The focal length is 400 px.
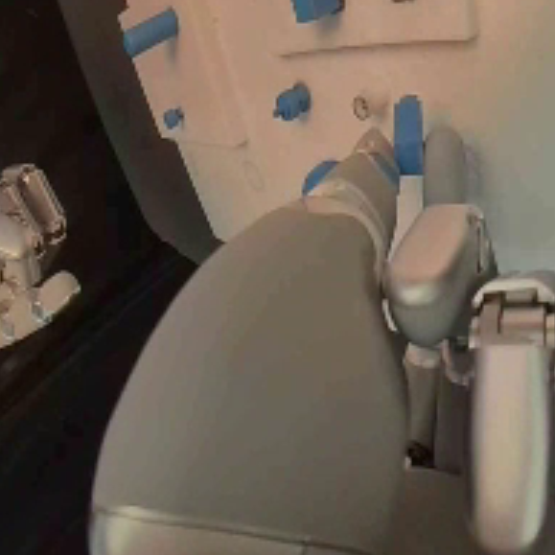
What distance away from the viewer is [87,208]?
1.061 meters

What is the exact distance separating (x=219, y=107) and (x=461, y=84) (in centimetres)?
18.1

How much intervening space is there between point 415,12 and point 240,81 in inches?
5.90

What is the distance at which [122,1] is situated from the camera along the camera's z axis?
0.345 m

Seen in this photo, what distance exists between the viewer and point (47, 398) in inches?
35.61

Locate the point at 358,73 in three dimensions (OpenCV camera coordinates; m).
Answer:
(0.037, -0.079, 0.174)

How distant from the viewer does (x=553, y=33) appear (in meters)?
0.096

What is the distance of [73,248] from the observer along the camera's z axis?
1066 millimetres

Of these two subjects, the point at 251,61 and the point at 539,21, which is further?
the point at 251,61

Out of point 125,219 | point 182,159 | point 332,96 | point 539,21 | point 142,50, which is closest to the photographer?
point 539,21

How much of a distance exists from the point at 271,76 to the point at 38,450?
35.48 inches

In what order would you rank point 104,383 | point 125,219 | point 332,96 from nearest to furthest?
1. point 332,96
2. point 104,383
3. point 125,219

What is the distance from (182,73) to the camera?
0.937ft

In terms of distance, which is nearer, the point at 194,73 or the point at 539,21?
the point at 539,21

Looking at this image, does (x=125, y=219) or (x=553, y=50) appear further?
(x=125, y=219)

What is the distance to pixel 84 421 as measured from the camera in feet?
2.694

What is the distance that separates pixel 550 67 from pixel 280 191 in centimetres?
20.5

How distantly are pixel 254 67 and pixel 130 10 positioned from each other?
0.556ft

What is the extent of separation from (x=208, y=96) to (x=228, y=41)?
43 mm

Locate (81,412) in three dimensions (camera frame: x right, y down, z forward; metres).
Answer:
(-0.453, 0.247, 0.839)

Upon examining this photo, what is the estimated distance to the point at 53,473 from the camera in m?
0.752

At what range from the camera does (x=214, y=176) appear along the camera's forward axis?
366mm

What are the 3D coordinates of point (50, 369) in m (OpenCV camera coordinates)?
(-0.617, 0.202, 0.975)
